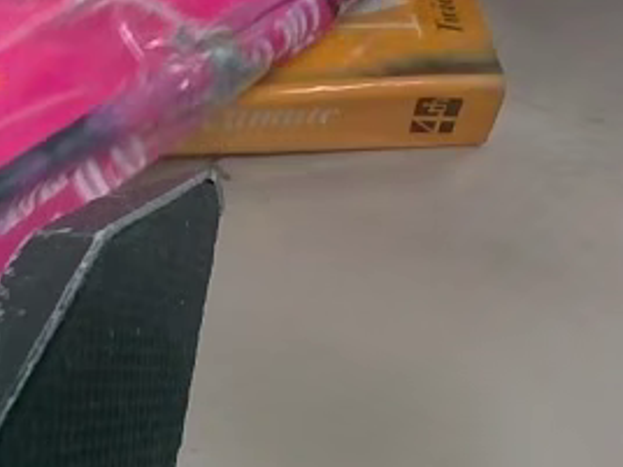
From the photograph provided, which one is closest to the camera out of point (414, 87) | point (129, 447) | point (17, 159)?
point (129, 447)

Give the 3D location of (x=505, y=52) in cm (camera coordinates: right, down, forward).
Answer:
(5.7, -5.4, 26.6)

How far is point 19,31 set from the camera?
0.183 meters

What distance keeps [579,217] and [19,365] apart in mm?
186

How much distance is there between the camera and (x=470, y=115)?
0.750 feet

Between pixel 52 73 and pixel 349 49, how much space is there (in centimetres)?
7.4

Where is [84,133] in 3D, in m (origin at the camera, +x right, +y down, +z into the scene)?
(-0.040, -0.018, 0.173)

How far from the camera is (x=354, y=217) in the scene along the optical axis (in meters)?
0.225

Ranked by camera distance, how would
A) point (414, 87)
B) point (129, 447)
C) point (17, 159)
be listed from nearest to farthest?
point (129, 447)
point (17, 159)
point (414, 87)

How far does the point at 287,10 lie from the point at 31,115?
5.8 centimetres

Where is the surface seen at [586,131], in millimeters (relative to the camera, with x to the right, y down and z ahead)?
(76, -28, 248)

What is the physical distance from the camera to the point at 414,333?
20.6cm

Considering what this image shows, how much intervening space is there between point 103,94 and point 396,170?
84 millimetres

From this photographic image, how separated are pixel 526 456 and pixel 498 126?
0.309 ft

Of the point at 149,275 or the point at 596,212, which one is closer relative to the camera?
the point at 149,275

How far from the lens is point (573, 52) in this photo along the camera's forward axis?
268 millimetres

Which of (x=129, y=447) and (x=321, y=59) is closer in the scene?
(x=129, y=447)

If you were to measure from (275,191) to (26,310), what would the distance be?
15.8 cm

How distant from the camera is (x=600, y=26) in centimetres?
27.6

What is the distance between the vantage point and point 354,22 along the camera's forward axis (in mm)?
229

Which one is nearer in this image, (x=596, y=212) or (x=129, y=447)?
(x=129, y=447)

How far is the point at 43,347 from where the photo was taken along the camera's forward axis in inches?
2.66

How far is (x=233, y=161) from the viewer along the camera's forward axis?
0.232 metres
